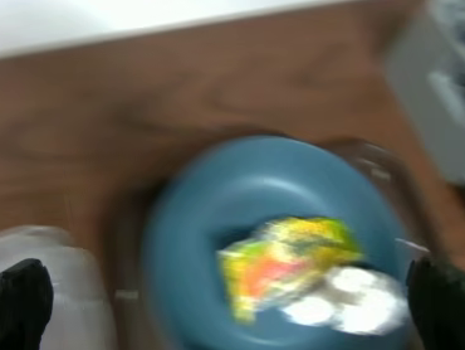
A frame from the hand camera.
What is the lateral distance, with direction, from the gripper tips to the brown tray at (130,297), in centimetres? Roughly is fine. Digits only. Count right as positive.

-8

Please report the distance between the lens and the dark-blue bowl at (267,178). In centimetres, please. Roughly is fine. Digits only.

37

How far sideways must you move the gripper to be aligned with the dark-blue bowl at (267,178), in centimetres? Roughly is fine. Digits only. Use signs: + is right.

4

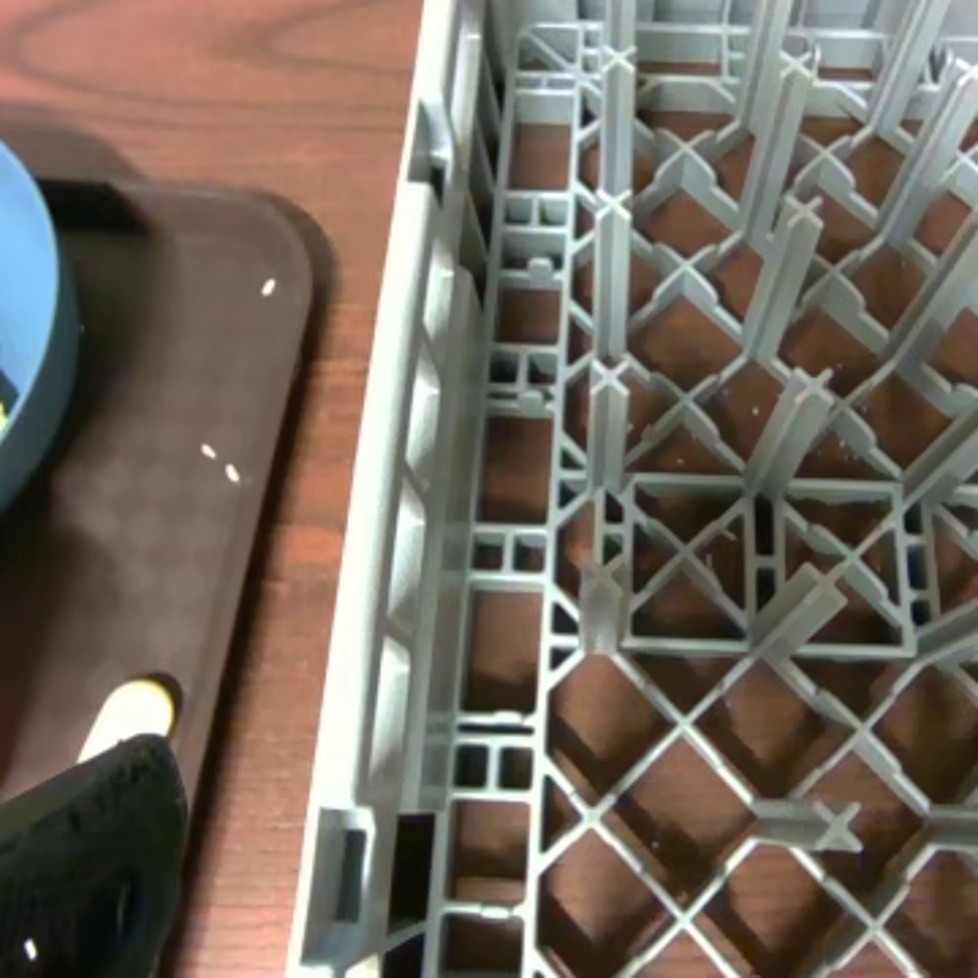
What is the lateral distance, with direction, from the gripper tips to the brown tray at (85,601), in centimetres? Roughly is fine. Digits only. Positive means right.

-17

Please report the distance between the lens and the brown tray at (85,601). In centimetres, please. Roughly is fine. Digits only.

29

